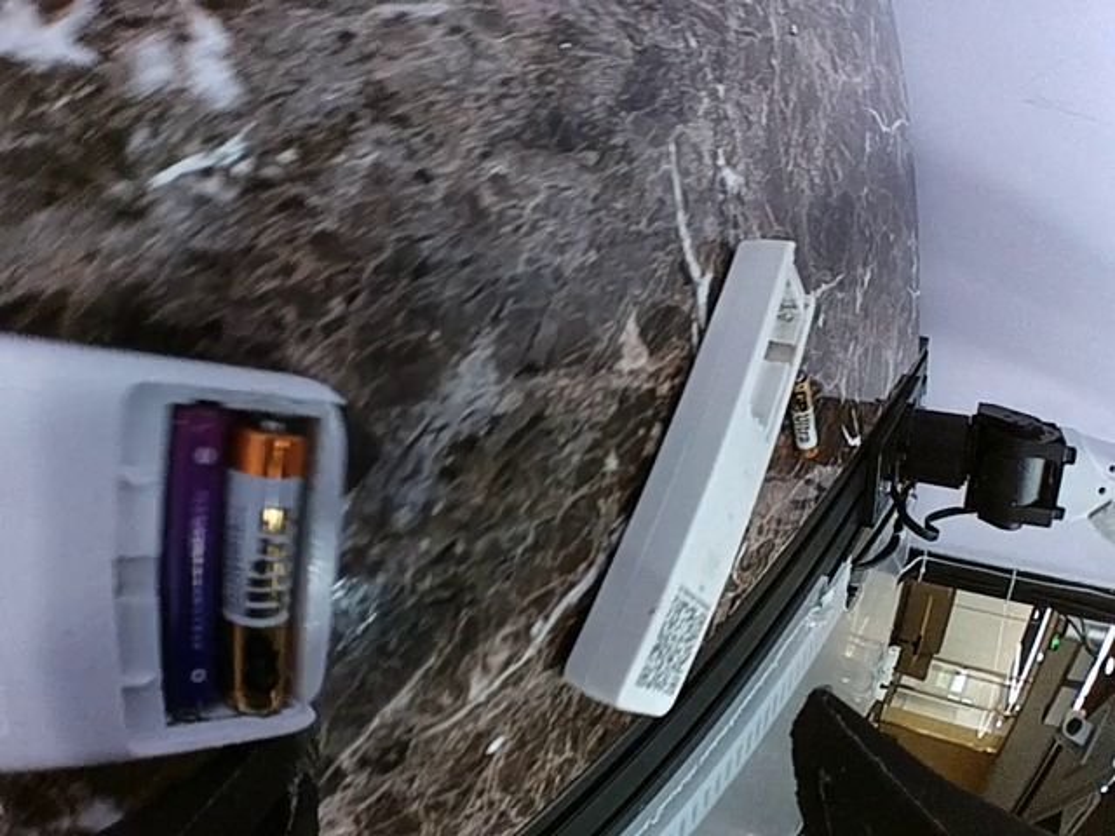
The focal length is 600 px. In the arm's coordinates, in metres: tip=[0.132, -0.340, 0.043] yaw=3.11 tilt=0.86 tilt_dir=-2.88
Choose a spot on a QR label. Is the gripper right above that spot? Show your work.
QR label: pixel (664, 671)
Spot straight below the gripper: (430, 660)
Offset right in the image ~ 0.058 m
Offset up in the image ~ -0.024 m
Image right, in the arm's axes = (cos(yaw), sin(yaw)) = (cos(3.11), sin(3.11)) = (-1.000, 0.032)
Image up, in the arm's axes = (-sin(yaw), cos(yaw)) = (-0.032, -1.000)
Move = offset right * image right + offset up * image up = 0.058 * (-1.000, 0.032) + (-0.024) * (-0.032, -1.000) = (-0.057, 0.026) m
Target = tip + move = (0.132, -0.340) + (-0.057, 0.026) = (0.075, -0.314) m
Distance to move = sqrt((-0.057)**2 + 0.026**2) = 0.063 m
Lined up (within 0.02 m)? 0.063 >= 0.02, so no
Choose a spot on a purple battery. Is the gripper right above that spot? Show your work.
Purple battery: pixel (199, 434)
Spot straight below the gripper: (430, 660)
Offset right in the image ~ -0.042 m
Offset up in the image ~ 0.058 m
Image right, in the arm's axes = (cos(yaw), sin(yaw)) = (cos(3.11), sin(3.11)) = (-1.000, 0.032)
Image up, in the arm's axes = (-sin(yaw), cos(yaw)) = (-0.032, -1.000)
Move = offset right * image right + offset up * image up = -0.042 * (-1.000, 0.032) + 0.058 * (-0.032, -1.000) = (0.040, -0.059) m
Target = tip + move = (0.132, -0.340) + (0.040, -0.059) = (0.172, -0.399) m
Distance to move = sqrt(0.040**2 + (-0.059)**2) = 0.071 m
Lined up (within 0.02 m)? 0.071 >= 0.02, so no
